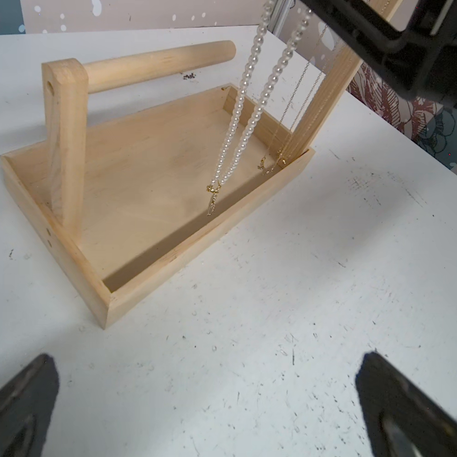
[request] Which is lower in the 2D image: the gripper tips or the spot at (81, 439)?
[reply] In the 2D image, the spot at (81, 439) appears lower than the gripper tips.
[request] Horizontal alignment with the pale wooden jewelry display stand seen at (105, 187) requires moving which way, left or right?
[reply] Going by the photo, left.
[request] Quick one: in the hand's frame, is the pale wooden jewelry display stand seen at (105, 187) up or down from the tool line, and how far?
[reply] It's 0.045m down in the gripper's frame.
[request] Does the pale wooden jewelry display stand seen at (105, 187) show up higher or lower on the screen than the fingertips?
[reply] In the photo, the pale wooden jewelry display stand seen at (105, 187) appears higher than the fingertips.
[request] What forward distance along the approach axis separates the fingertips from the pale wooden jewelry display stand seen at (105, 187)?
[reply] 0.209m along the approach axis.
